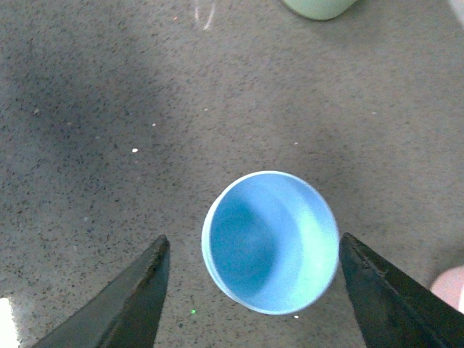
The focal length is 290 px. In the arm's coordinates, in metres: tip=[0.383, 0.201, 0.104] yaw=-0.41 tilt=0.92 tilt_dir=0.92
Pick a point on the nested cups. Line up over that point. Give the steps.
Nested cups: at (270, 241)
Spot straight below the gripper: (205, 258)
Error right in the image ≈ 0.064 m
Error up in the image ≈ 0.020 m
Image right, in the arm's axes = (cos(yaw), sin(yaw)) = (cos(-0.41), sin(-0.41)) = (0.917, -0.399)
Image up, in the arm's axes = (-sin(yaw), cos(yaw)) = (0.399, 0.917)
Move = error right * image right + error up * image up = 0.064 * (0.917, -0.399) + 0.020 * (0.399, 0.917) = (0.067, -0.007) m
Target = tip + move = (0.383, 0.201) + (0.067, -0.007) = (0.450, 0.194) m
Distance to move = sqrt(0.067^2 + (-0.007)^2) = 0.067 m
Lined up already (within 0.02 m)? 0.067 >= 0.02, so no
